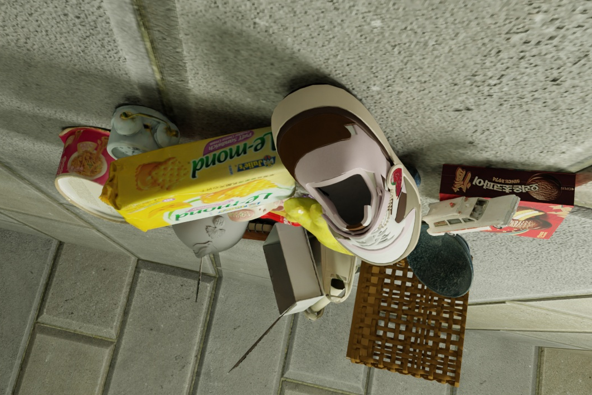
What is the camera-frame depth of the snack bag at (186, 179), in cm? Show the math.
Opposite edges: (102, 200), (281, 162)
Real span parallel to the image plane ~ 22.5 cm
Apparent span = sqrt((281 - 102)**2 + (200 - 162)**2) = 183 px
Focal length ~ 510 px
Distance = focal length * real span / apparent span = 510 * 22.5 / 183 = 62.7 cm
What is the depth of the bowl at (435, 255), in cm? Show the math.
Opposite edges: (406, 257), (470, 287)
Real span parallel to the image plane ~ 12.0 cm
Apparent span = sqrt((470 - 406)**2 + (287 - 257)**2) = 71 px
Distance = focal length * real span / apparent span = 510 * 12.0 / 71 = 86.2 cm
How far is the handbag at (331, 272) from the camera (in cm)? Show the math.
Opposite edges: (312, 235), (308, 319)
Real span parallel to the image plane ~ 17.5 cm
Apparent span = sqrt((312 - 308)**2 + (319 - 235)**2) = 84 px
Distance = focal length * real span / apparent span = 510 * 17.5 / 84 = 106.2 cm
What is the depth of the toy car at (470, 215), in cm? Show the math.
Opposite edges: (422, 219), (516, 209)
Real span parallel to the image plane ~ 10.6 cm
Apparent span = sqrt((516 - 422)**2 + (219 - 209)**2) = 95 px
Distance = focal length * real span / apparent span = 510 * 10.6 / 95 = 56.9 cm
